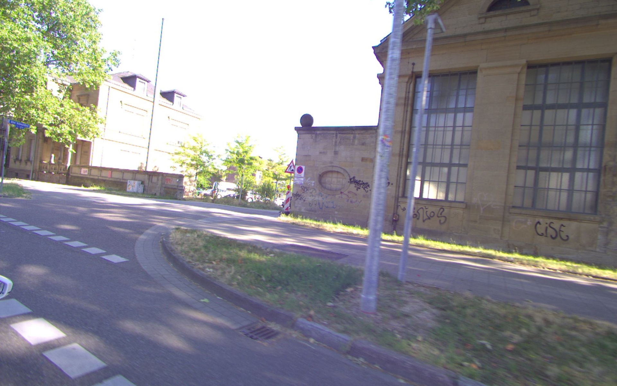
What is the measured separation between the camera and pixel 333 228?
1224cm

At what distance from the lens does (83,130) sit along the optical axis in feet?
79.5

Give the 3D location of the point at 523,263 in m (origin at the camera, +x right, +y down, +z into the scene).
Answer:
(5.90, 1.66, 8.79)

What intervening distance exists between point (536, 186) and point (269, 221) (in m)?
10.2

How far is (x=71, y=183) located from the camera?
27.5 meters

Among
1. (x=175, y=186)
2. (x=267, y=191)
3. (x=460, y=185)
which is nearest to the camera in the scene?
(x=460, y=185)

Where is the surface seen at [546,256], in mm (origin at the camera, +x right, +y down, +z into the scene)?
(8319, 1846, 11157)

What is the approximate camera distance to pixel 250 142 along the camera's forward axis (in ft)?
94.3

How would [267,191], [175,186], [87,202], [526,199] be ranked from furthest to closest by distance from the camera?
1. [267,191]
2. [175,186]
3. [87,202]
4. [526,199]

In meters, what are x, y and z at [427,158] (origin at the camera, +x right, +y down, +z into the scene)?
(5.08, -1.80, 13.73)

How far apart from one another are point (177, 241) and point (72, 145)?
28088mm

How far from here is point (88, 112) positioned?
27037mm

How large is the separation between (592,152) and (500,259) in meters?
5.82

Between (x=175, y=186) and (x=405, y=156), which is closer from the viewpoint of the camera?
(x=405, y=156)

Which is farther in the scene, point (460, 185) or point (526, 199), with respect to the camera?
point (460, 185)

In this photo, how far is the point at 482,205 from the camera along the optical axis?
12.2 metres

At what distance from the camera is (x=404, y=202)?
1364cm

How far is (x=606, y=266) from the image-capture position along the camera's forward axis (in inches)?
398

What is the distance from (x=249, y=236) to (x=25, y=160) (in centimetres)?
3514

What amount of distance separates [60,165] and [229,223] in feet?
84.9

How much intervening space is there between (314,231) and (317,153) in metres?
5.61

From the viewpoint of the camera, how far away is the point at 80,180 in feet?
87.9

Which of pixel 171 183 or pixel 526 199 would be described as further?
pixel 171 183
